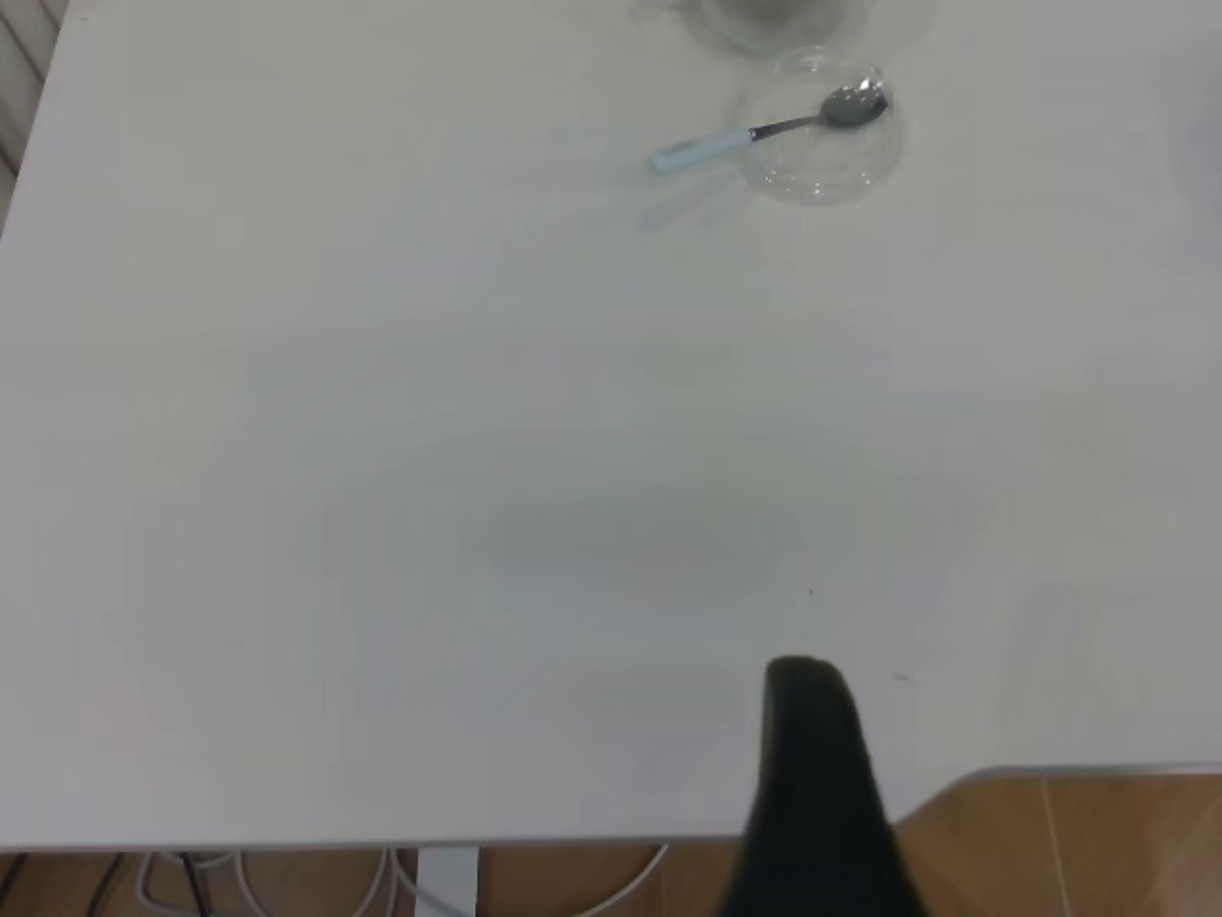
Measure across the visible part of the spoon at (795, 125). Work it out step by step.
Real span ≈ 12.2 cm
Edges: (658, 171), (885, 96)
Span in pixels = sqrt((885 - 658)^2 + (171 - 96)^2) = 239 px
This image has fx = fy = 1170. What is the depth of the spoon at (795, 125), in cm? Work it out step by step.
Depth = focal length * real span / span in pixels = 1170 * 12.2 / 239 = 59.7 cm
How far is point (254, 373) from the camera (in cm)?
53.1
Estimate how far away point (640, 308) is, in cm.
54.2
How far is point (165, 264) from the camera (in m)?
0.558
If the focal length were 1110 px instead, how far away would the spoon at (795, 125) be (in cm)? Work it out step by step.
Depth = focal length * real span / span in pixels = 1110 * 12.2 / 239 = 56.7 cm
